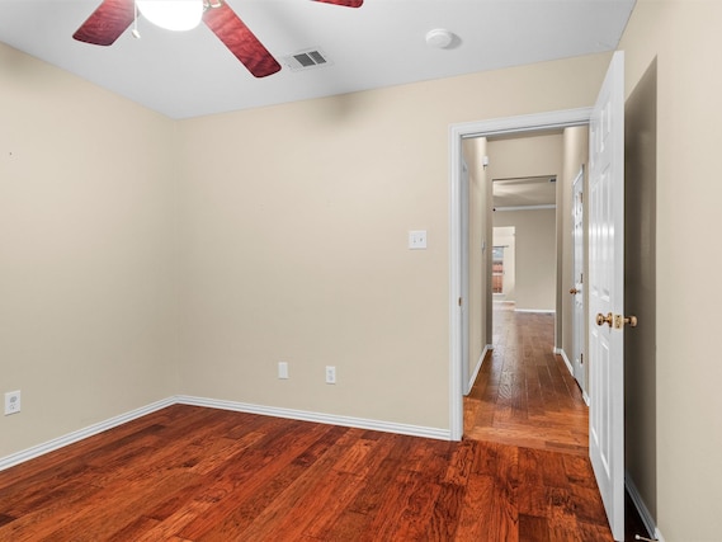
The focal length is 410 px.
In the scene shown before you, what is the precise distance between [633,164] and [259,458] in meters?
2.56

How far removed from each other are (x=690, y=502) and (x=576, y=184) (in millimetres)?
3165

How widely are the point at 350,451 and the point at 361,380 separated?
20.1 inches

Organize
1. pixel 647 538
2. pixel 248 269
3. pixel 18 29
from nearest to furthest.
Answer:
pixel 647 538 < pixel 18 29 < pixel 248 269

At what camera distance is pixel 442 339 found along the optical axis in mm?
2703

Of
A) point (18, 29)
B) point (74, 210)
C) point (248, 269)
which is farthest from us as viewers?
point (248, 269)

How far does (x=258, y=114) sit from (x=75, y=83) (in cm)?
117

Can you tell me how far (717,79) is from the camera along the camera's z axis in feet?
3.71

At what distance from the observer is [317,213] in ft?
10.0

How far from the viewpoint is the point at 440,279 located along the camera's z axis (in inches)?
106

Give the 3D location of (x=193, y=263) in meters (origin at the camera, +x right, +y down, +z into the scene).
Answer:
(-1.39, -0.06, 3.48)

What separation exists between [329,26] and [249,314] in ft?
6.90

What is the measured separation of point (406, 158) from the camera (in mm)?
2783

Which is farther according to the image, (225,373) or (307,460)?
(225,373)

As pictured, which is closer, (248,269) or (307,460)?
(307,460)

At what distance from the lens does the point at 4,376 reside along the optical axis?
2.41m

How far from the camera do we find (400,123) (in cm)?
280

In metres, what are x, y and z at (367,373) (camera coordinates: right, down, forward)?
(0.05, 0.73, 2.92)

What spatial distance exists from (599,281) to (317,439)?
1955 mm

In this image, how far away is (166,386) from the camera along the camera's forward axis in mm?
3463

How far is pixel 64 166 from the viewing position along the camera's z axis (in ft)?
8.89

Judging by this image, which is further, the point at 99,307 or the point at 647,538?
the point at 99,307

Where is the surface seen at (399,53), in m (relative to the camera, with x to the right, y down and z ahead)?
(0.22, -1.25, 2.38)
